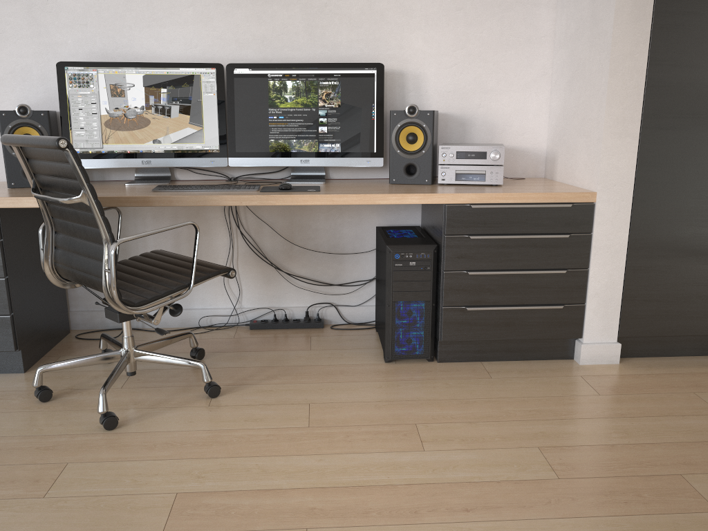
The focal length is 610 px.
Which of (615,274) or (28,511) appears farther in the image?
(615,274)

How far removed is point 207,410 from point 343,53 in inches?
67.9

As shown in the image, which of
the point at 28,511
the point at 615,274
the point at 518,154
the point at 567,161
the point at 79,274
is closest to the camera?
the point at 28,511

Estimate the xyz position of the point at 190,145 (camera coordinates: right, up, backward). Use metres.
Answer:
(-0.75, 0.55, -2.79)

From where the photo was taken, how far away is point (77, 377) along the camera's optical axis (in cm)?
255

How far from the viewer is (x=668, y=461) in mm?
1924

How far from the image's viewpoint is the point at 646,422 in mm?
2171

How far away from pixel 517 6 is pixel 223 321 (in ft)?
6.87

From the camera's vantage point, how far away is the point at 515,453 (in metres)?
1.97

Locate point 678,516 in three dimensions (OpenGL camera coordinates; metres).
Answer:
(0.88, -0.68, -1.66)

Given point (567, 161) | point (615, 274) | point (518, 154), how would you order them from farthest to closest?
point (518, 154)
point (567, 161)
point (615, 274)

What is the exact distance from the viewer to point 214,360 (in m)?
2.72

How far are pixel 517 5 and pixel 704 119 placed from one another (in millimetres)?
994

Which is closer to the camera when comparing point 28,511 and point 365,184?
point 28,511

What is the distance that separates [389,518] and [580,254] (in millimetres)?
1443

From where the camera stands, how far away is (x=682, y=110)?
2447mm

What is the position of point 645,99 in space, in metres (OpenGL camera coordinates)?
(1.15, 0.66, -2.43)

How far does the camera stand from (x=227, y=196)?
7.93 feet

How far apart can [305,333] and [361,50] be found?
1.39 m

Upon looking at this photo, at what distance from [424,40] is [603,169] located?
3.41ft

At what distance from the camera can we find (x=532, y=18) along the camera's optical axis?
2896mm

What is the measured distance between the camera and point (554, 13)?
2.90 metres

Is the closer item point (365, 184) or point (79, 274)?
point (79, 274)
